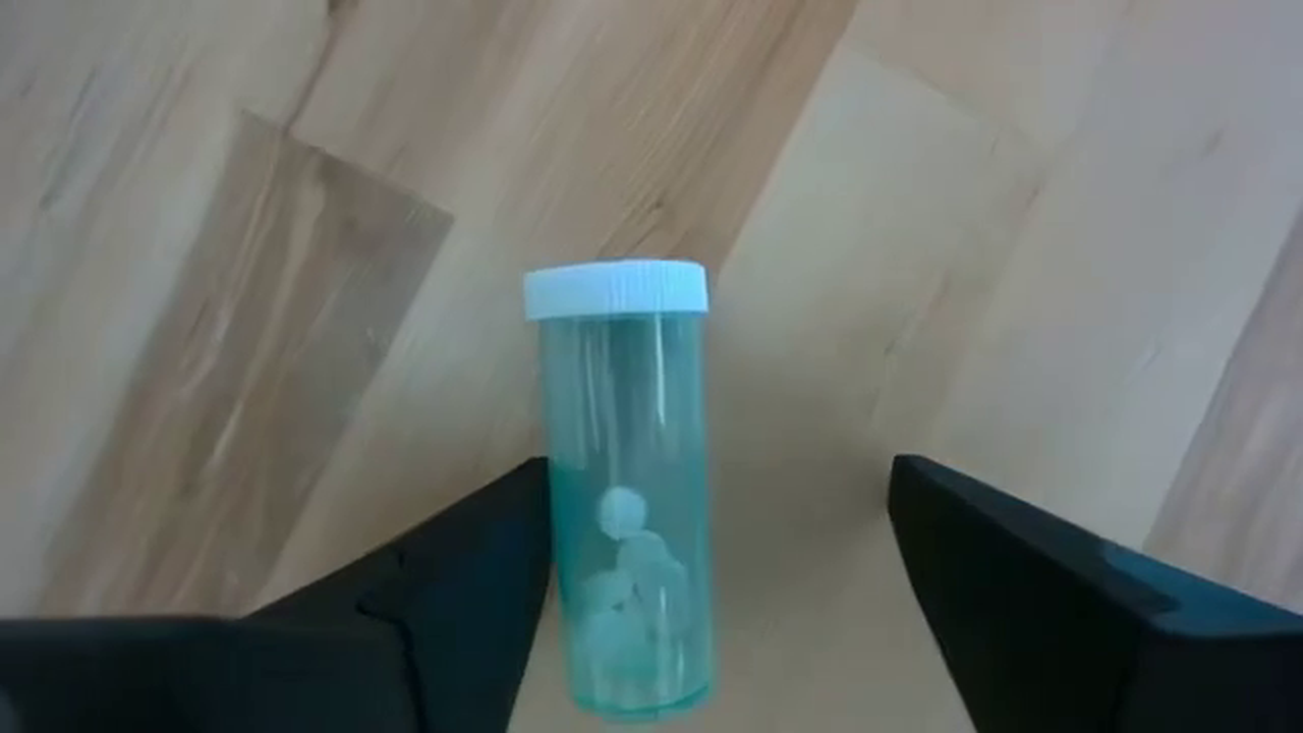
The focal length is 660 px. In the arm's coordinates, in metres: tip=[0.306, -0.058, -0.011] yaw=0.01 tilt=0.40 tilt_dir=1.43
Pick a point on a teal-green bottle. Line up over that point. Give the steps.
Teal-green bottle: pixel (619, 489)
Going straight down, the gripper lands at: (719, 487)
Gap right in the picture ≈ -0.016 m
Gap up in the picture ≈ 0.002 m
Picture right, in the arm's axes = (cos(yaw), sin(yaw)) = (cos(0.01), sin(0.01)) = (1.000, 0.010)
Picture up, in the arm's axes = (-sin(yaw), cos(yaw)) = (-0.010, 1.000)
Move = gap right × picture right + gap up × picture up = -0.016 × (1.000, 0.010) + 0.002 × (-0.010, 1.000) = (-0.016, 0.002) m
Target = tip + move = (0.306, -0.058) + (-0.016, 0.002) = (0.290, -0.056) m
Distance to move = √((-0.016)² + 0.002²) = 0.016 m
Already lined up (within 0.02 m)? 0.016 < 0.02, so yes
